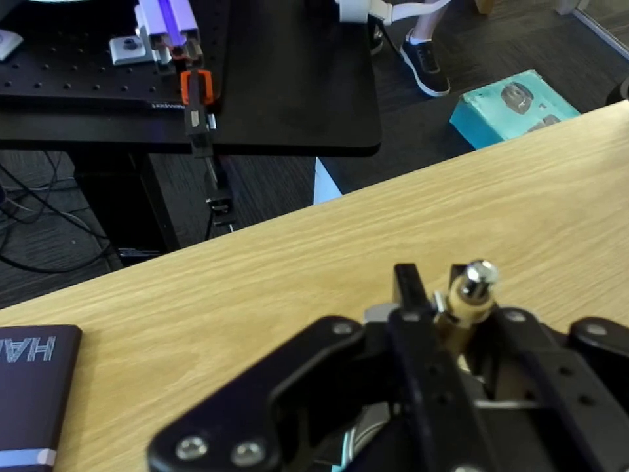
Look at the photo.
Relative to the camera, the surface at (168, 259) sits at a depth of 39 centimeters.
The range from the camera to the surface at (21, 448) is 30 centimeters.
Looking through the camera, the surface at (111, 117) is about 47 centimeters away.
Of the surface at (20, 209) and the surface at (397, 277), the more remote from the camera is the surface at (20, 209).
The camera's distance to the surface at (567, 84) comes out to 176 centimeters.
The direct distance between the surface at (567, 84) and the surface at (397, 277) works out to 195 centimeters.
Relative to the camera, the surface at (543, 259) sits at a depth of 41 centimeters.
